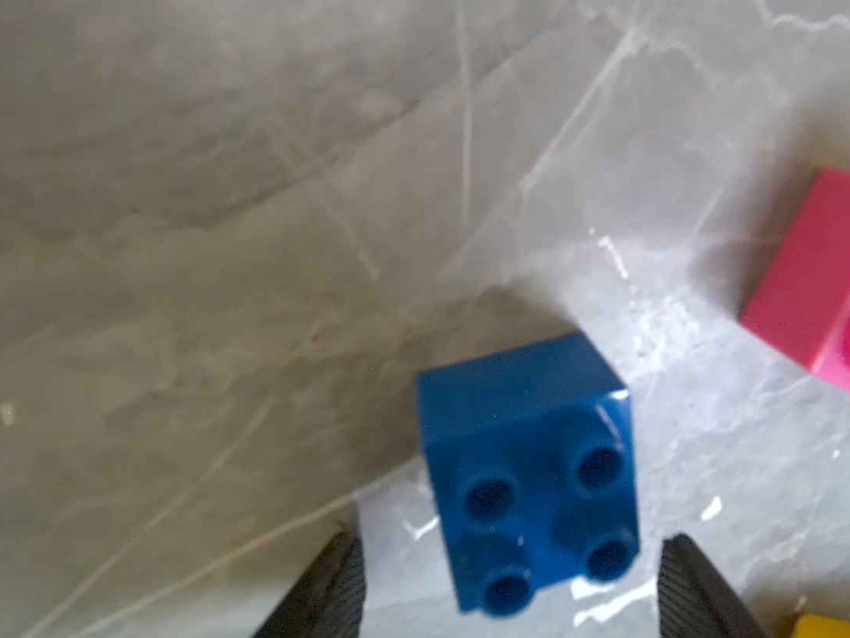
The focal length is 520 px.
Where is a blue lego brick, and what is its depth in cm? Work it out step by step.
Position in the image: (527, 414)
Opposite edges: (436, 499), (632, 453)
Size in the image = √((632 - 436)² + (499 - 453)²) = 201 px
Physical size ≈ 2.9 cm
Depth = focal length × physical size / size in the image = 520 × 2.9 / 201 = 7.5 cm
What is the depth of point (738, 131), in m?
0.089
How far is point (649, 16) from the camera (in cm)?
8.0
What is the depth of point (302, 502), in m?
0.091
